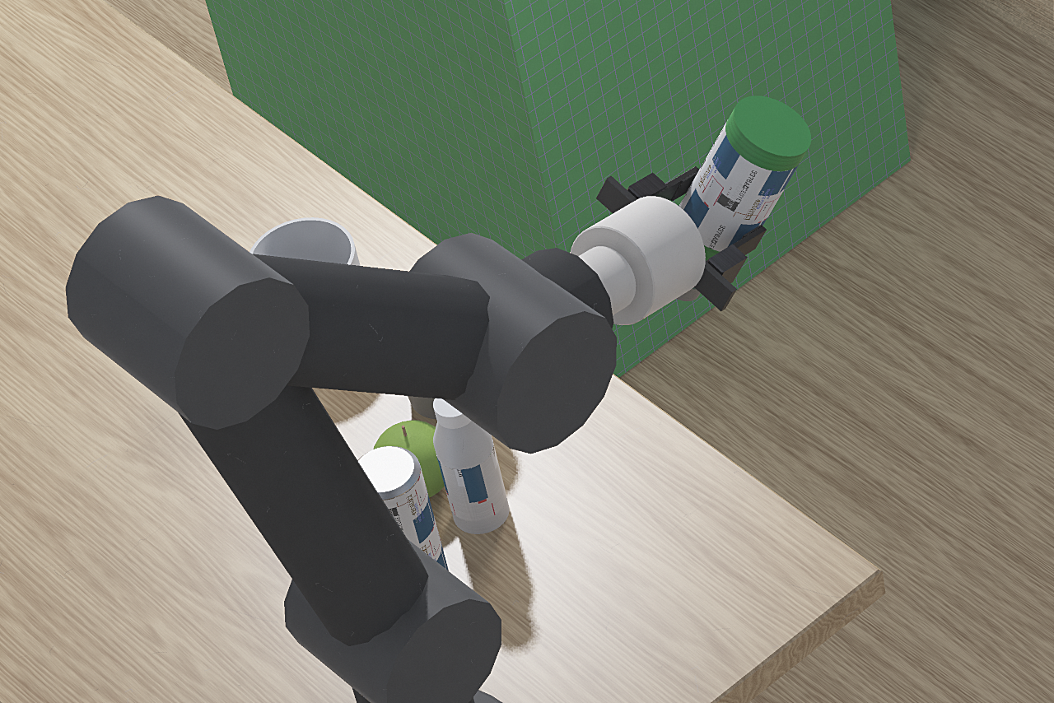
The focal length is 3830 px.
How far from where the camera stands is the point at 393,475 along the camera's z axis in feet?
9.258

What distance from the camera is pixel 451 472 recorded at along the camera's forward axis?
9.522 ft

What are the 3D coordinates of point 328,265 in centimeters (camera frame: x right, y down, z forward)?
(-12.5, -5.4, 240.4)

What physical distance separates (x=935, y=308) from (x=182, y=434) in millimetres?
1276

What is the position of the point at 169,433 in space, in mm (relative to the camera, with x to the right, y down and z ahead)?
(-288, 66, 3078)

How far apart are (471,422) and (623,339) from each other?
1228 mm

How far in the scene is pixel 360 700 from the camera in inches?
105.53

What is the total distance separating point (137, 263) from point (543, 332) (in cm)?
27.3

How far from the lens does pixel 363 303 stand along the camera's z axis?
239.5cm

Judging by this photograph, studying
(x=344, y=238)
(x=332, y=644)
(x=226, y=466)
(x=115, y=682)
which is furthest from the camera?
(x=344, y=238)

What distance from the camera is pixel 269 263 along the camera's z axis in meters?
2.374

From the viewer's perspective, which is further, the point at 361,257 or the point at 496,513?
the point at 361,257

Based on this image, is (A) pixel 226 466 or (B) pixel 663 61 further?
(B) pixel 663 61

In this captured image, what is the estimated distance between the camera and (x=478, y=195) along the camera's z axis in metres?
4.034

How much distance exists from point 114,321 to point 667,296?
0.432 m

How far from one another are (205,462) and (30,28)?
0.592 m

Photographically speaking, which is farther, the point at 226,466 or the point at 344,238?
the point at 344,238

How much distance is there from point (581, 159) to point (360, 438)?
922 mm

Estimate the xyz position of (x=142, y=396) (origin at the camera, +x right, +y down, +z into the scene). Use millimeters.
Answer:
(-312, 36, 3112)

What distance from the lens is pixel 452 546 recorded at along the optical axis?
294.5 centimetres

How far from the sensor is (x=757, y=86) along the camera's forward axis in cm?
403.5

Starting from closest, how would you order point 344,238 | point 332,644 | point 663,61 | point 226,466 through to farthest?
point 226,466
point 332,644
point 344,238
point 663,61

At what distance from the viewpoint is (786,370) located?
4097 millimetres
